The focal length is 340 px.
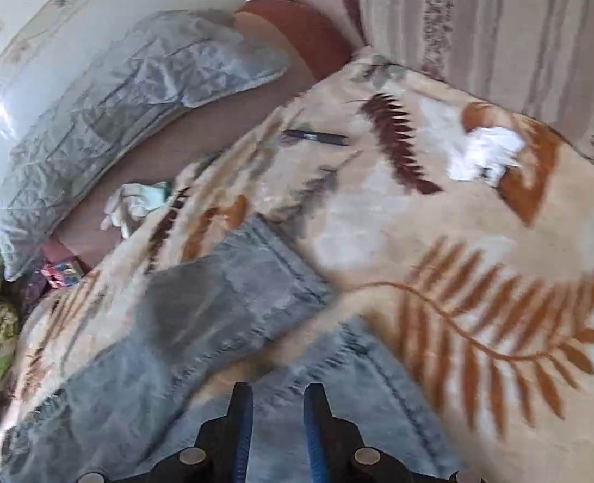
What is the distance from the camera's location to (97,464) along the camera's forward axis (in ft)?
0.786

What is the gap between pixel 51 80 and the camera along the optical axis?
649mm

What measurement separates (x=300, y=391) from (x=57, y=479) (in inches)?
12.73

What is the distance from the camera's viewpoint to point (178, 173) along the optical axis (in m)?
0.621

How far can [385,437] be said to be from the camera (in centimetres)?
16.1

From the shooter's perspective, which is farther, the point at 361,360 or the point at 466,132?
the point at 466,132

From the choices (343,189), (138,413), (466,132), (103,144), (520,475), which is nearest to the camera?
(520,475)

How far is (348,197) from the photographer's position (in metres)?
0.333

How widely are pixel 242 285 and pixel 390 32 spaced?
0.442 metres

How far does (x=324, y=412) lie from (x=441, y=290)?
158mm

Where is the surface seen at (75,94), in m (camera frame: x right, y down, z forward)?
(-0.407, -0.307, 0.493)

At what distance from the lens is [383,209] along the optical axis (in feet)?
0.975

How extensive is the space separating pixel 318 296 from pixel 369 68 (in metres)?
0.450

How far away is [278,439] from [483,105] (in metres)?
0.356

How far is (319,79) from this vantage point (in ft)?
2.026

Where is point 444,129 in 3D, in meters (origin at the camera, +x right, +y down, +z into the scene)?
(0.155, -0.125, 0.319)

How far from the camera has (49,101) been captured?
0.676m

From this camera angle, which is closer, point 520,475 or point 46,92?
point 520,475

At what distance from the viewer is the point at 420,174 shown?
0.303 meters

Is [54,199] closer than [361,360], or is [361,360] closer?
[361,360]

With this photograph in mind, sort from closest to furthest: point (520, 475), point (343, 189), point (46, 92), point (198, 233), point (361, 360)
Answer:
point (520, 475) < point (361, 360) < point (343, 189) < point (198, 233) < point (46, 92)

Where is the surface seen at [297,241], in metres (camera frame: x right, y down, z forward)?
(0.000, 0.000, 0.334)

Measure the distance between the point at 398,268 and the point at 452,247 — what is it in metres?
0.046
